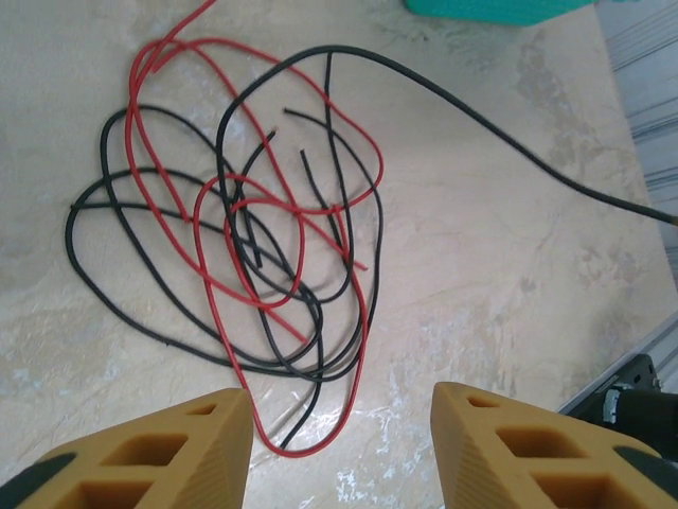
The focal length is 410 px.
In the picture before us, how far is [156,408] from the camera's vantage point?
222mm

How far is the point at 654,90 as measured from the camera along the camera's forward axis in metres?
0.593

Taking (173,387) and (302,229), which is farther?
(302,229)

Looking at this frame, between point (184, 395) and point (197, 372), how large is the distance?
1.3 centimetres

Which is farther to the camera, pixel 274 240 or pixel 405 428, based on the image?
pixel 405 428

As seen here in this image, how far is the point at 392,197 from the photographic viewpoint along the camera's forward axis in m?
0.329

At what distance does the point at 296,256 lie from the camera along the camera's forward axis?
0.912 ft

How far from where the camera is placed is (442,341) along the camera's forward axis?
1.093 feet

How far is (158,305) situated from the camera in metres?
0.230

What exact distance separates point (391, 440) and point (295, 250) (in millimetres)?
153

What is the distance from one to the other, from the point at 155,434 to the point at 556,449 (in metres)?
0.069

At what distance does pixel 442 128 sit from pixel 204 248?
9.47 inches

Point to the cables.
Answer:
(244, 223)

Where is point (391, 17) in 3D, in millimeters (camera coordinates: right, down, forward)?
(50, -206, 360)

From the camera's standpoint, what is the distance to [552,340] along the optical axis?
1.339ft

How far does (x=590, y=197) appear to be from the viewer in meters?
0.487

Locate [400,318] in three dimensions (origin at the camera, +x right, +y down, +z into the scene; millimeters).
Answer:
(51, 51, 316)

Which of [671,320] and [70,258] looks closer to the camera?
[70,258]
